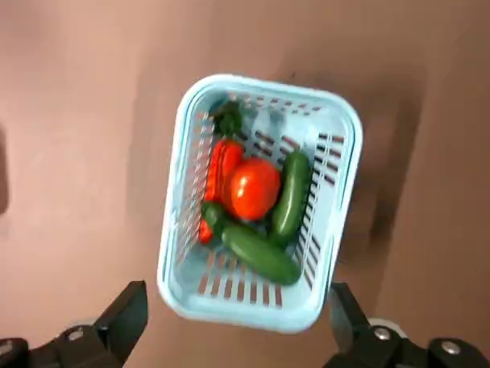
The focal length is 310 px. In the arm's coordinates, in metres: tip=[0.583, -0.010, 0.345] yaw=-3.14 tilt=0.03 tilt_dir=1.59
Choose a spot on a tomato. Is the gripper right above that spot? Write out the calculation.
Tomato: at (255, 188)
Where the gripper would land: (252, 186)
Error right in the picture ≈ 0.004 m
Error up in the picture ≈ -0.003 m
Picture right, in the arm's axes = (cos(yaw), sin(yaw)) = (cos(-3.14), sin(-3.14)) = (-1.000, -0.002)
Picture up, in the arm's axes = (-sin(yaw), cos(yaw)) = (0.002, -1.000)
Move = error right × picture right + error up × picture up = 0.004 × (-1.000, -0.002) + (-0.003) × (0.002, -1.000) = (-0.004, 0.003) m
New position = tip + move = (0.583, -0.010) + (-0.004, 0.003) = (0.579, -0.007) m
Length of the move = √((-0.004)² + 0.003²) = 0.005 m
Lined up (within 0.02 m)? 0.005 < 0.02, so yes
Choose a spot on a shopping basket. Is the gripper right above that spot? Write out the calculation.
Shopping basket: at (187, 154)
Where the gripper would land: (252, 186)
Error right in the picture ≈ -0.070 m
Error up in the picture ≈ 0.050 m
Picture right, in the arm's axes = (cos(yaw), sin(yaw)) = (cos(-3.14), sin(-3.14)) = (-1.000, -0.002)
Picture up, in the arm's axes = (-sin(yaw), cos(yaw)) = (0.002, -1.000)
Move = error right × picture right + error up × picture up = -0.070 × (-1.000, -0.002) + 0.050 × (0.002, -1.000) = (0.070, -0.050) m
New position = tip + move = (0.583, -0.010) + (0.070, -0.050) = (0.653, -0.060) m
Length of the move = √(0.070² + (-0.050)²) = 0.086 m
Lined up (within 0.02 m)? 0.086 ≥ 0.02, so no
